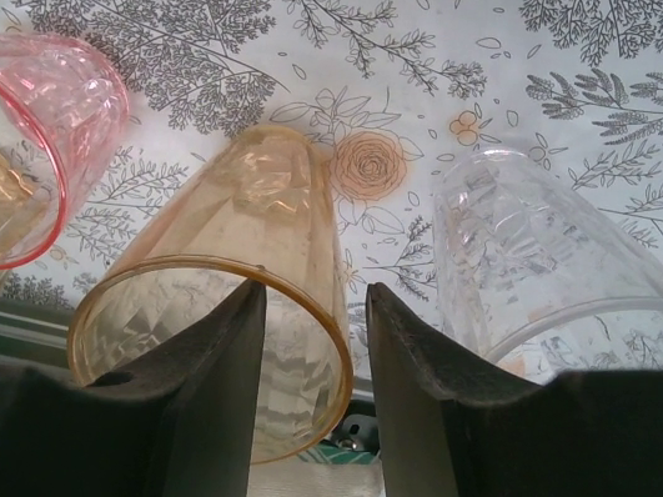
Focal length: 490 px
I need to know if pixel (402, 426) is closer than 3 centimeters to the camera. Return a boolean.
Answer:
False
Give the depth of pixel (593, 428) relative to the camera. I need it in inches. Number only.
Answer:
1.3
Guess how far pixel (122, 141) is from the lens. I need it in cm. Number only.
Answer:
24.9
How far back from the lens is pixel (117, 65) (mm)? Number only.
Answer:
230
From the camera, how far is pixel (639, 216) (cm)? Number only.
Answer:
26.6
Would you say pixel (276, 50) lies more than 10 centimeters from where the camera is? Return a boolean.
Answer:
True
